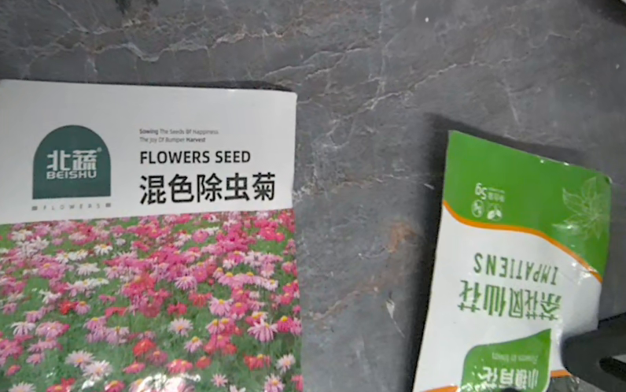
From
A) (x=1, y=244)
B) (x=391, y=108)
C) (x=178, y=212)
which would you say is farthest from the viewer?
(x=391, y=108)

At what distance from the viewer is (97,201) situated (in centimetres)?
17.3

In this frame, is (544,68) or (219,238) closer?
(219,238)

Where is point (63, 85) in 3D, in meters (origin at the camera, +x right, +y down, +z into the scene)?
(-0.085, -0.034, 0.165)

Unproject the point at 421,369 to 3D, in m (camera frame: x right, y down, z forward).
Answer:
(0.043, 0.066, 0.246)

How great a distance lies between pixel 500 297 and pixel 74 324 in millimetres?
190

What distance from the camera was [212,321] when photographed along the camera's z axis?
0.199m

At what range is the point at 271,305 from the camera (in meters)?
0.207

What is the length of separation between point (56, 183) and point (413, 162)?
0.152m

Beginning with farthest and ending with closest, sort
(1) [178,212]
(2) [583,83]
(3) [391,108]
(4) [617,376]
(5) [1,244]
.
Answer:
1. (2) [583,83]
2. (4) [617,376]
3. (3) [391,108]
4. (1) [178,212]
5. (5) [1,244]

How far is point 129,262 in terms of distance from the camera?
180 mm

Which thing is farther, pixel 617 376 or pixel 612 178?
pixel 612 178

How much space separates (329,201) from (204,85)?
6.9cm

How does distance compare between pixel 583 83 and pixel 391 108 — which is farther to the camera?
pixel 583 83

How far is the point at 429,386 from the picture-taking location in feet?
0.820

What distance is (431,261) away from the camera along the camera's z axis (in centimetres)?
25.4

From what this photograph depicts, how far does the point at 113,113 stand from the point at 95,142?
11 millimetres

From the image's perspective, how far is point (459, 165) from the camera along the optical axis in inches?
9.91

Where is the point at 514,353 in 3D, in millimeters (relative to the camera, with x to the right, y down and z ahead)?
(91, 66, 277)

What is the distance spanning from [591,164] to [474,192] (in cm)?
9.3

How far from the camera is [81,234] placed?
6.75 inches

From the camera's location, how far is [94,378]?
177 mm

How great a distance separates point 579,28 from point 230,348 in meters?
0.245
